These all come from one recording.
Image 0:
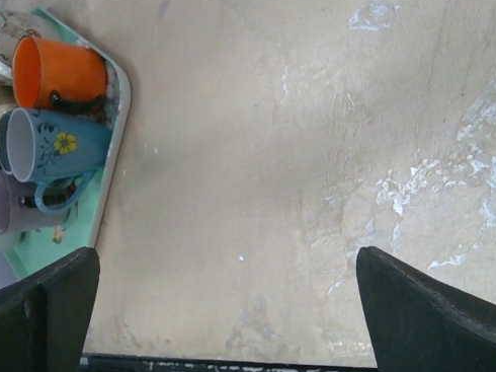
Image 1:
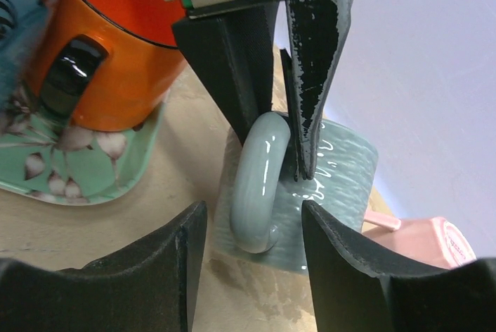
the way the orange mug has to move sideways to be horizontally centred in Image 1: right.
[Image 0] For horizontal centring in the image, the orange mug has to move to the right.
